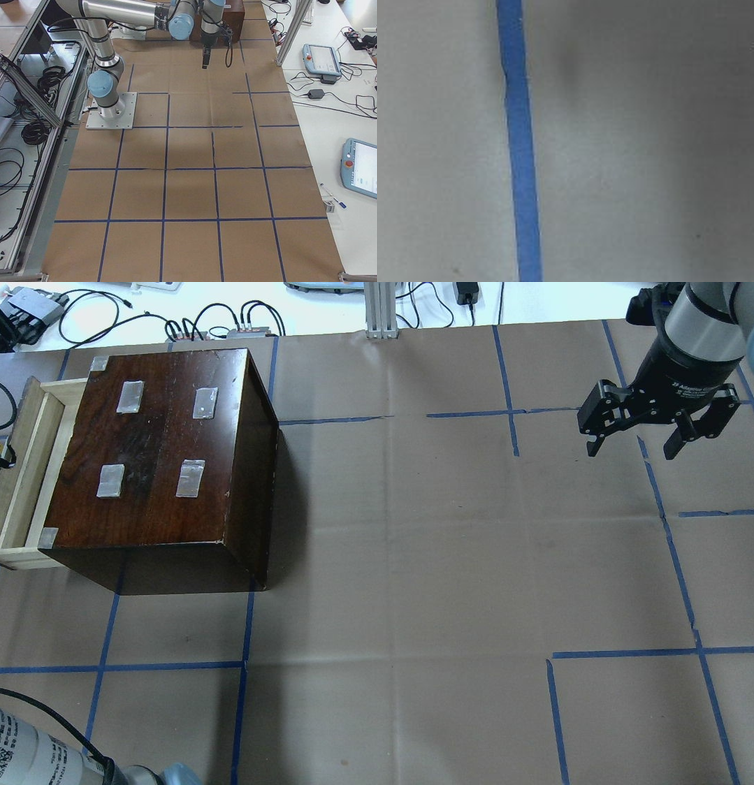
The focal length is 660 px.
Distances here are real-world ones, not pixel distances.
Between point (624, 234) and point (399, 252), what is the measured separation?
0.095 metres

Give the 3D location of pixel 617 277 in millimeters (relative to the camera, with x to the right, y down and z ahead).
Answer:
(23, 59, 293)

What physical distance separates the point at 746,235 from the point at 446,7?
6.26 inches

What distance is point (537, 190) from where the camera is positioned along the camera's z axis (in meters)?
0.288

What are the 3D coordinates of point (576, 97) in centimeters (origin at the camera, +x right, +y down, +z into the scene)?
(0.4, -1.8, 27.8)

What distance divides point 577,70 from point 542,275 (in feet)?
0.297

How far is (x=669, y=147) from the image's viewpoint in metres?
0.279

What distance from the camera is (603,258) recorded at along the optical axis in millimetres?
292

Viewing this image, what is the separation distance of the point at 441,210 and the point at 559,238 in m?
0.050

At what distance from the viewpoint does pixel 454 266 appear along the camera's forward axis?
29.7 cm

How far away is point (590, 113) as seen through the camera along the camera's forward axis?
0.915 ft

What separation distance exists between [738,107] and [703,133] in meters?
0.019

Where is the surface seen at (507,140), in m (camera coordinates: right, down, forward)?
(-0.024, -0.001, 0.284)

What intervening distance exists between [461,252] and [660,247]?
0.277ft

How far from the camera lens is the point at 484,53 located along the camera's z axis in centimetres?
27.7

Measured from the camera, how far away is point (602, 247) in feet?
0.954

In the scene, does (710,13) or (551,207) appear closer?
(710,13)

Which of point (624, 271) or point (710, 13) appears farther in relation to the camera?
point (624, 271)

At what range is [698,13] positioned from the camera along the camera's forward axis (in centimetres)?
26.7

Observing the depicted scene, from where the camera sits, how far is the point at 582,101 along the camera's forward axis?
0.278 meters
